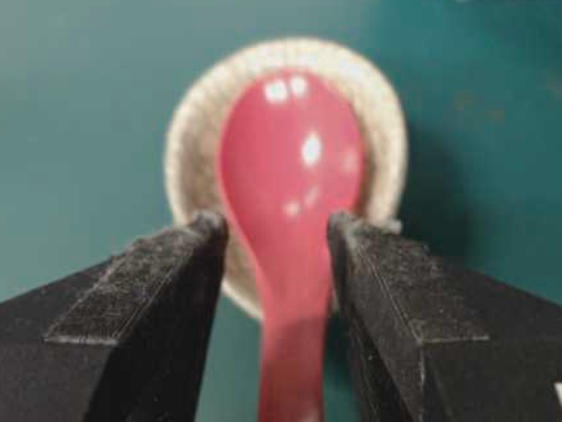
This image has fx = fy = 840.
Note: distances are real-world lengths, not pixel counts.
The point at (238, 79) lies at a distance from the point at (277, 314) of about 0.09 metres.
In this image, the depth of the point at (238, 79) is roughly 0.24 metres.
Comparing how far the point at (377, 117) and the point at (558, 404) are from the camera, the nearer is the point at (558, 404).
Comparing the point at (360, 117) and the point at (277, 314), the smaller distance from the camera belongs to the point at (277, 314).
